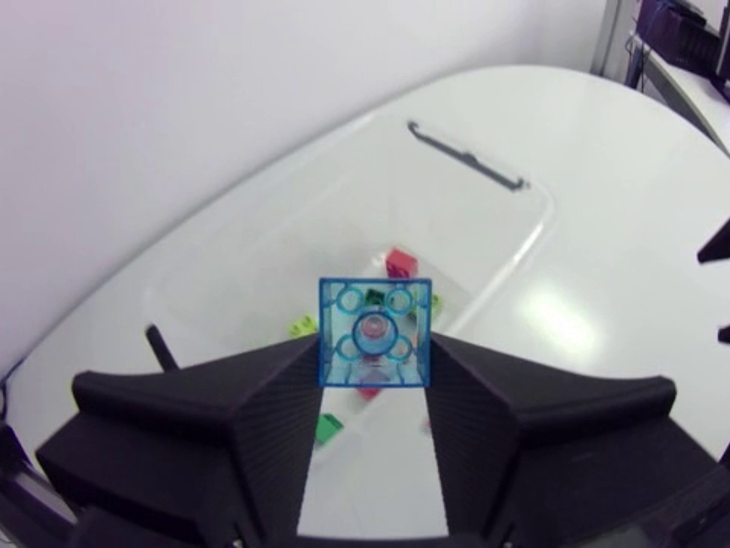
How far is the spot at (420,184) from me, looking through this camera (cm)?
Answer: The camera is separated from the spot at (420,184) by 47.3 cm.
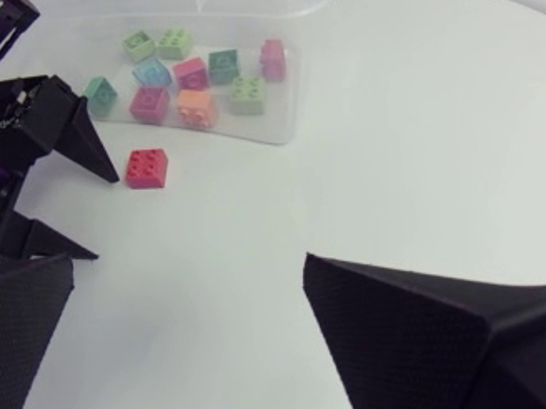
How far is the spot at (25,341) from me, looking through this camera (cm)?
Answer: The camera is separated from the spot at (25,341) by 6.7 cm.
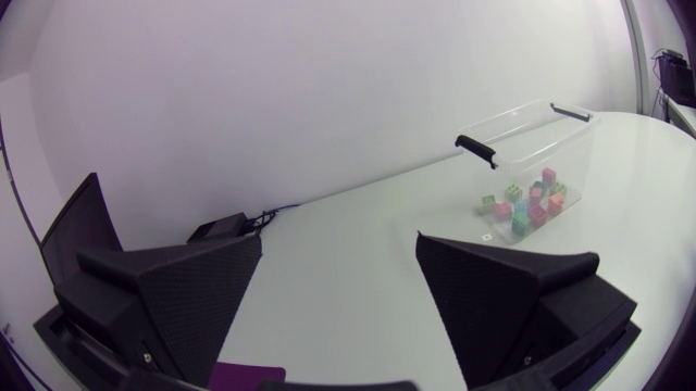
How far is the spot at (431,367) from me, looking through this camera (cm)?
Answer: The camera is separated from the spot at (431,367) by 23.3 cm.
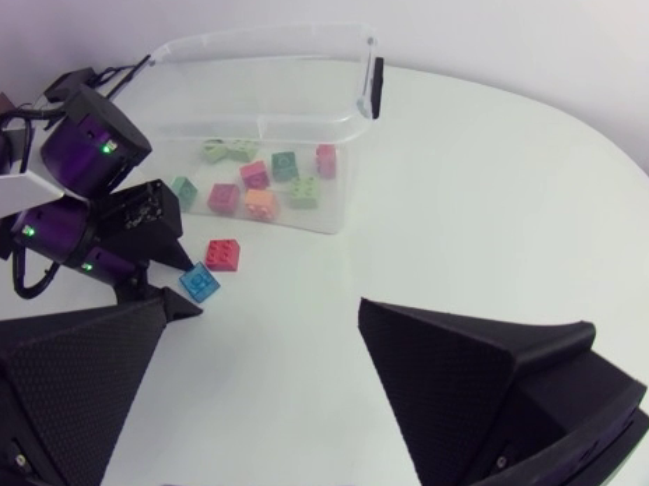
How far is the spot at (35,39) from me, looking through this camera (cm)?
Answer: The camera is separated from the spot at (35,39) by 64.1 cm.
